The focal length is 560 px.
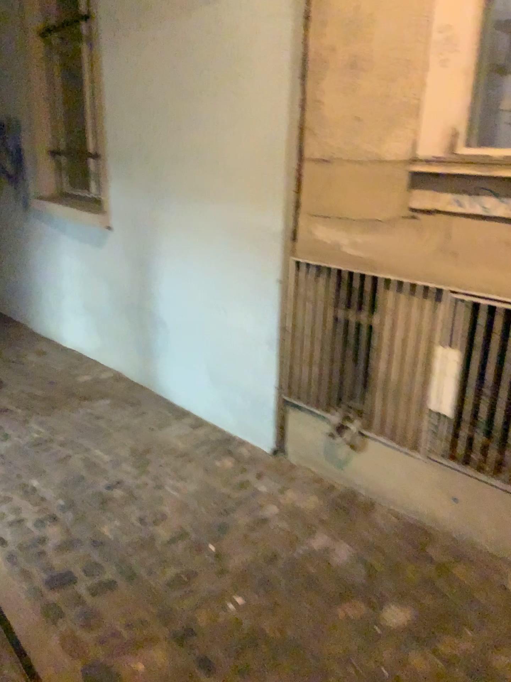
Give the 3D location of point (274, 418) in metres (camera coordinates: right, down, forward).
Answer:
(0.09, 0.38, 2.51)

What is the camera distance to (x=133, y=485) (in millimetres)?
2410

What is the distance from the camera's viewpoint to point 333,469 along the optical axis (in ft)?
7.63

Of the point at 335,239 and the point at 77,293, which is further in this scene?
the point at 77,293

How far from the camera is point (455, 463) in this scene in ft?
6.23

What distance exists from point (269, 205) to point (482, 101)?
895 millimetres

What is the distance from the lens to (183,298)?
9.77 feet

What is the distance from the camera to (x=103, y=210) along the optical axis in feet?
12.0

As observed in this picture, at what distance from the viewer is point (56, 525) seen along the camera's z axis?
212 cm

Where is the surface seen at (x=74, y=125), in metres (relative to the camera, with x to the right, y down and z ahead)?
(-1.34, -1.55, 4.20)

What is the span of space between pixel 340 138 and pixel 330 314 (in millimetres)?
652

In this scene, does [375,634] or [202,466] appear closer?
[375,634]

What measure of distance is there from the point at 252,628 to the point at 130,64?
109 inches

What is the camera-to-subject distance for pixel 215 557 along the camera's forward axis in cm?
193

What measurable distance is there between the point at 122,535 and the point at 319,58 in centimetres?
185

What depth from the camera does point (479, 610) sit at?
1.64m

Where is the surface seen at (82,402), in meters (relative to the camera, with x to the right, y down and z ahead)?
(-1.02, 0.41, 3.36)

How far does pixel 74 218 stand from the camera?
3947 mm

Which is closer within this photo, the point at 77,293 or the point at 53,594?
the point at 53,594

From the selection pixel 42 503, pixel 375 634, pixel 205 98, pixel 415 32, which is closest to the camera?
pixel 375 634

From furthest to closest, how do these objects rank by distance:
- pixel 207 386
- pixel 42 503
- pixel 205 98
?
pixel 207 386 > pixel 205 98 > pixel 42 503

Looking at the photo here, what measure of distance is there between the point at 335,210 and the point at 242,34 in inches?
32.1

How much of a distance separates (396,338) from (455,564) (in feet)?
2.50
